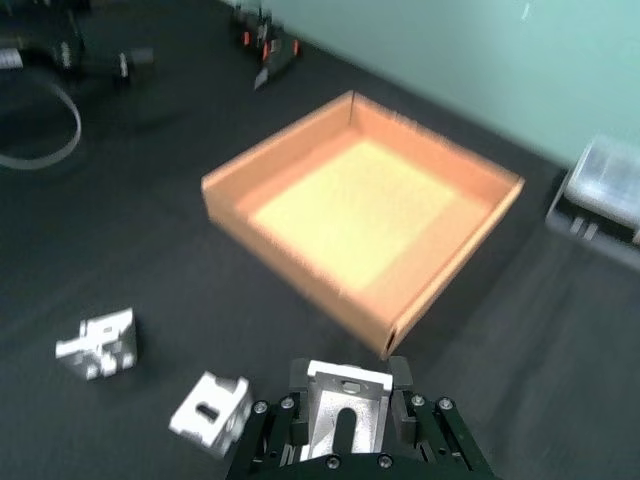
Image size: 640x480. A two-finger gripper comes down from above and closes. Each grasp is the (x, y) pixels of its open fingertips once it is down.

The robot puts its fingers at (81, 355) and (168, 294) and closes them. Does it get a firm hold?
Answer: No

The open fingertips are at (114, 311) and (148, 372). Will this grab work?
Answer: Yes

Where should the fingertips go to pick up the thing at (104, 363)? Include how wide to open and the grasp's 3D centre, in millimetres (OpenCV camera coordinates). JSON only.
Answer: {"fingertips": [[91, 399], [125, 303]], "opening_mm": 68, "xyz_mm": [-140, 71, 262]}

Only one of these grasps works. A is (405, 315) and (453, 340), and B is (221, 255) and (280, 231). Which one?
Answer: B

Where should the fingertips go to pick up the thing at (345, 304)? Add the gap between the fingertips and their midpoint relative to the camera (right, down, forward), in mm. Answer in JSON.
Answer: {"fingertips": [[424, 256], [484, 285]], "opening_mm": 52, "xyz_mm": [111, 24, 324]}

